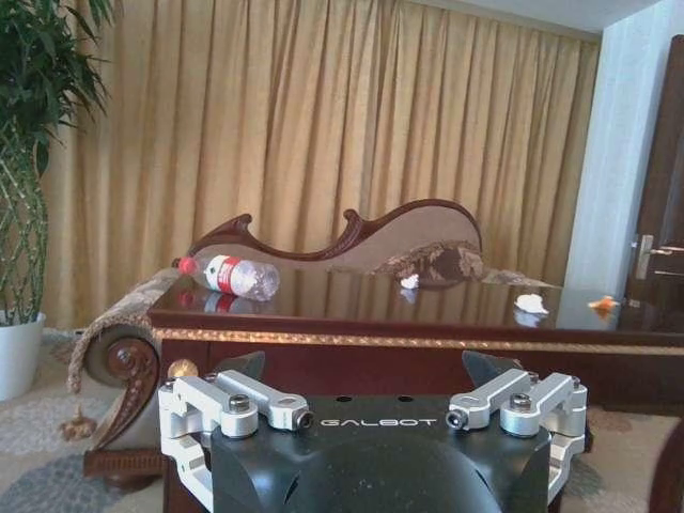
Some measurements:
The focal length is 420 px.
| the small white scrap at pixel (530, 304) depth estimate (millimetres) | 855 |
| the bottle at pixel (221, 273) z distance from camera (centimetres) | 72 |
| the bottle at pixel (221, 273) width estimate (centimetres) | 6 |
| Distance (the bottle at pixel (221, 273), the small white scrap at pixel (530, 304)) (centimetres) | 61 |
